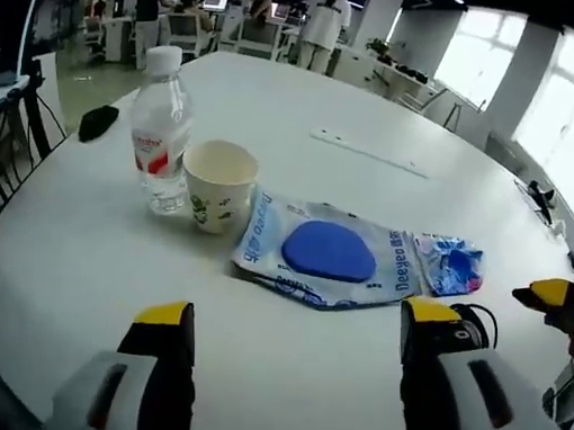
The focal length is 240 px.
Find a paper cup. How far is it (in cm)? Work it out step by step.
Location: (220, 168)
Opposite edges: (216, 141), (232, 226)
Span in the image = √((232 − 216)² + (226 − 141)²) = 86 px
Physical span ≈ 9.0 cm
Depth = focal length × physical span ÷ span in the image = 240 × 9.0 ÷ 86 = 25.1 cm
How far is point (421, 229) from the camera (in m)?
0.356
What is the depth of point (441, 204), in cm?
43.7
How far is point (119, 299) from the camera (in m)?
0.159
